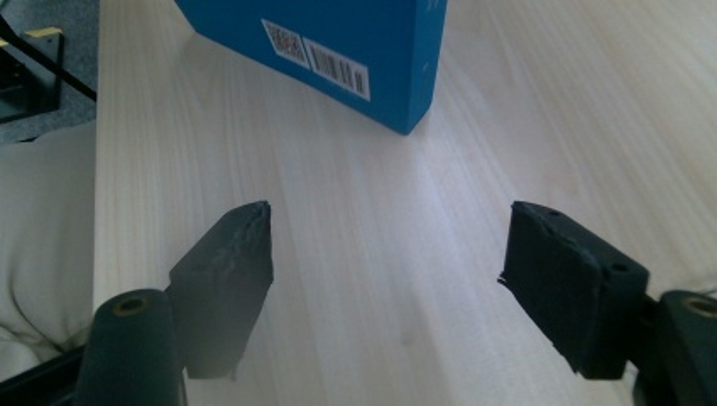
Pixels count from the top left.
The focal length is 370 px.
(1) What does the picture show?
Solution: An open black gripper is over a light wood-grain table, with a blue box-like object bearing printed codes near the top and part of the floor visible at the left.
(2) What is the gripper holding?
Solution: The gripper isn't holding anything.
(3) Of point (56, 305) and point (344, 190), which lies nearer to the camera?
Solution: point (344, 190)
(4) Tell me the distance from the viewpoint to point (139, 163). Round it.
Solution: 22 centimetres
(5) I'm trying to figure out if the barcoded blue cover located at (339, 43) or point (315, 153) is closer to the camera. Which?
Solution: the barcoded blue cover located at (339, 43)
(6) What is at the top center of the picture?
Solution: A blue box-like object
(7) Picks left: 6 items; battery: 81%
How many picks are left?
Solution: 6 items
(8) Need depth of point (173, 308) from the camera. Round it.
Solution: 6 centimetres
